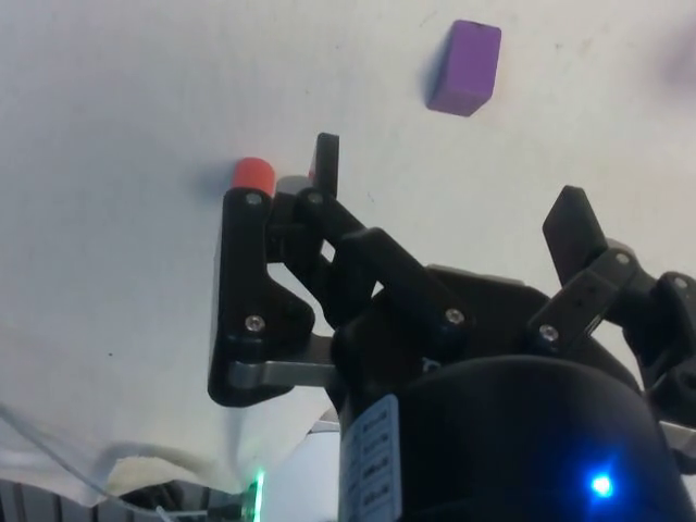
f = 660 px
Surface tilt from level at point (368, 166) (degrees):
0
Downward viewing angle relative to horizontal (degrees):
50
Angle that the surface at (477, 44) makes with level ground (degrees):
45
